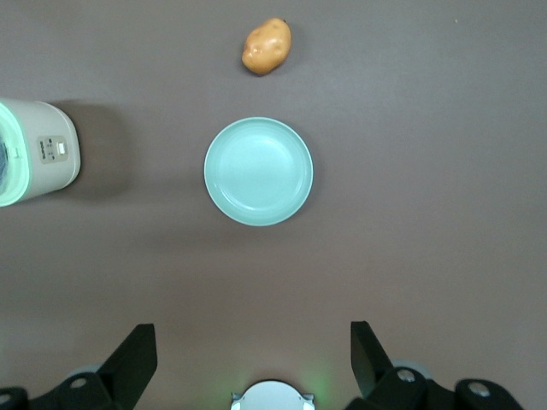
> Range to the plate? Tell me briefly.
The camera is separated from the plate by 0.611 metres.
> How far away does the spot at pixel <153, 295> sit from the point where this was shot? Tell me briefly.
The camera is separated from the spot at pixel <153, 295> by 0.692 metres.
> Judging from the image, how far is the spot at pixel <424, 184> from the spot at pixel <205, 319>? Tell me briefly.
The spot at pixel <424, 184> and the spot at pixel <205, 319> are 0.522 metres apart.
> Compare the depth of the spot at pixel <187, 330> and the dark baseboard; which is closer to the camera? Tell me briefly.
I can't answer that: there isn't a dark baseboard in the photo.
